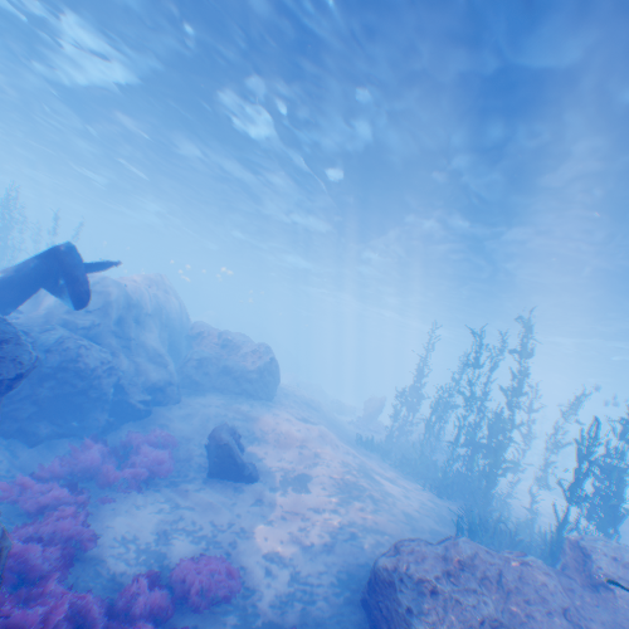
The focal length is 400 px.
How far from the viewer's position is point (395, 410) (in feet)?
73.3

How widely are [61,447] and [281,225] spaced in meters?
22.9

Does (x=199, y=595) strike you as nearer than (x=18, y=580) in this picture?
No

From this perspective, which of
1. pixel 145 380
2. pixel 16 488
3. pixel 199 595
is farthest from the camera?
pixel 145 380

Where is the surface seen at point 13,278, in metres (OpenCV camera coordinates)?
(-8.70, -1.01, 11.32)

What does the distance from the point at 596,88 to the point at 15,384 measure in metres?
16.4

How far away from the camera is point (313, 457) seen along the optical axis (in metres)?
14.4

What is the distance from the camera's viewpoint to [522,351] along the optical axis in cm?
1636

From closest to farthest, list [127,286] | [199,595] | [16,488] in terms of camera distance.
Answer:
[199,595], [16,488], [127,286]

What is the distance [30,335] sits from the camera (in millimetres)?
11965

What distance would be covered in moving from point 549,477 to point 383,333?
124ft

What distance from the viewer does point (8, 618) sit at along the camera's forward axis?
523 cm

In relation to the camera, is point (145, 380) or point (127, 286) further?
point (127, 286)

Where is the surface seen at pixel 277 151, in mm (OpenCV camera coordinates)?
(-1887, -7967, 20479)

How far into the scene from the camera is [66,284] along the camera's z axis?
1084cm

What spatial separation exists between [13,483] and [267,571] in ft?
21.8

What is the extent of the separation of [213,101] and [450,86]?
33.4 ft

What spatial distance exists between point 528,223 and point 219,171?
1744cm

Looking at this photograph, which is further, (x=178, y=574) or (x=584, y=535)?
(x=584, y=535)

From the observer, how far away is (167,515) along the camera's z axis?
10.4m

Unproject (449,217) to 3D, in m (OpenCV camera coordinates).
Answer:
(6.81, -4.86, 21.19)

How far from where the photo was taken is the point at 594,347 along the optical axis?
117ft

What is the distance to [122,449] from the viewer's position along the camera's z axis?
13.2 m
